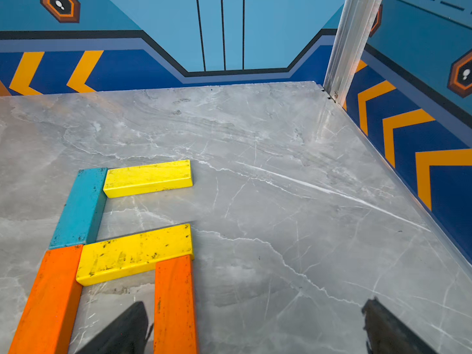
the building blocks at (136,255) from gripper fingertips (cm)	13.7
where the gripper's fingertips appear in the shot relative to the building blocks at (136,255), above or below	below
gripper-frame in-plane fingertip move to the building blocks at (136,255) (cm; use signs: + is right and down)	[-10.3, 4.2]
